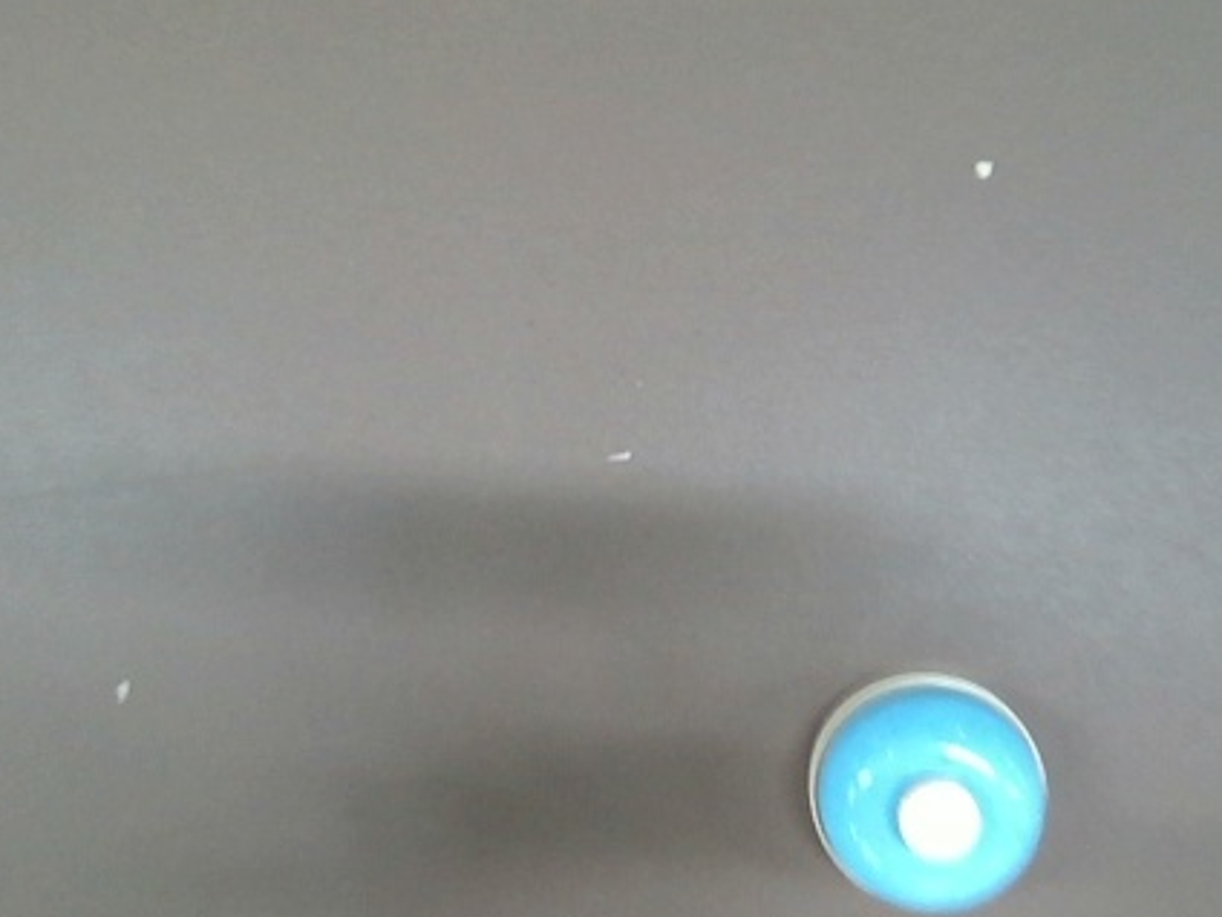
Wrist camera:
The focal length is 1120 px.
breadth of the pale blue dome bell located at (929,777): 0.060 metres
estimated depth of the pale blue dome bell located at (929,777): 0.282 metres
